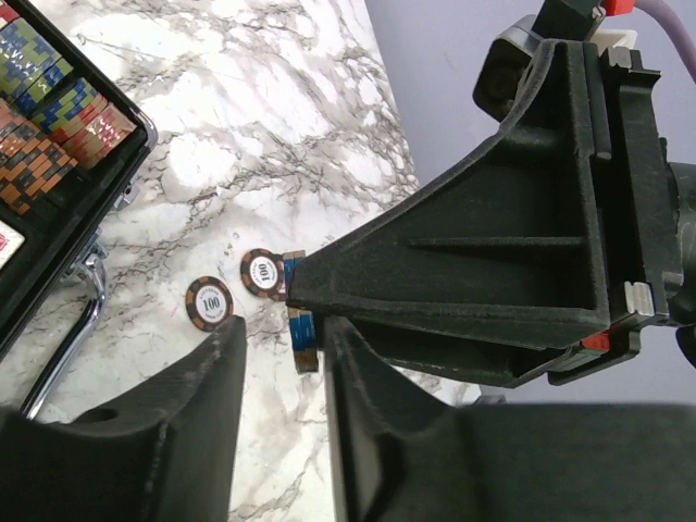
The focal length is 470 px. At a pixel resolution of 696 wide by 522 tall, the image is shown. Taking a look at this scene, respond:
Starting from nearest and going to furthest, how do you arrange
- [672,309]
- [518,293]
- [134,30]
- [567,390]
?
[518,293] < [672,309] < [134,30] < [567,390]

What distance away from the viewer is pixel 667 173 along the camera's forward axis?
15.4cm

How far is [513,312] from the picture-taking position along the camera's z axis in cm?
12.3

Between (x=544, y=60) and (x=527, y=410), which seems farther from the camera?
(x=544, y=60)

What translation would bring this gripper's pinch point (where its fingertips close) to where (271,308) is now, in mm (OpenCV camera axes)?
(-43, 18, 229)

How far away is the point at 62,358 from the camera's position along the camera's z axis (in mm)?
229

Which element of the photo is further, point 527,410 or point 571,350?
point 571,350

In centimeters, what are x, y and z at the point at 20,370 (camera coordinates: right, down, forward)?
(-16.4, 5.5, 22.0)

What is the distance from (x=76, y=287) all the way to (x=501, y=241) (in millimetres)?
230

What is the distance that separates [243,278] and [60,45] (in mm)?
189

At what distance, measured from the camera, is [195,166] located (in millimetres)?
346

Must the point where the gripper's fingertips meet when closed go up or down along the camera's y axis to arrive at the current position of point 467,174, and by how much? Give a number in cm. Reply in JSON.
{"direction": "up", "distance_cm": 4.7}

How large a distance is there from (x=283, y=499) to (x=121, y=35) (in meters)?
0.35

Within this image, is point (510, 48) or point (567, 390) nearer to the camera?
point (510, 48)

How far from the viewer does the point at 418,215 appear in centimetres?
14.4

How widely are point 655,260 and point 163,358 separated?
0.850 ft

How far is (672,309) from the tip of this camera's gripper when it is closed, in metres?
0.12

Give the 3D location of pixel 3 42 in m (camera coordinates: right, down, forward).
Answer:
(-0.161, -0.102, 0.207)

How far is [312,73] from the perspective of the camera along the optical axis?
513 millimetres

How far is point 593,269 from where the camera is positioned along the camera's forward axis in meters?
0.12

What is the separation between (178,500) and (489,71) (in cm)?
22.4

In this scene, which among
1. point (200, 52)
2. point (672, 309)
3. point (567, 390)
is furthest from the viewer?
point (567, 390)

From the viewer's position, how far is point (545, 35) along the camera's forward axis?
20.7 centimetres

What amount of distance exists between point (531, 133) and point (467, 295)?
5.4 centimetres

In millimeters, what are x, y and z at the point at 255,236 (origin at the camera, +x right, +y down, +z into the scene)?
(-77, -20, 381)

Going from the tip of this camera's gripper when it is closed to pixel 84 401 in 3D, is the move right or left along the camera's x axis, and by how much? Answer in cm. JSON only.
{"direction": "left", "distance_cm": 12.3}

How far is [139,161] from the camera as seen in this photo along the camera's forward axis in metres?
0.26
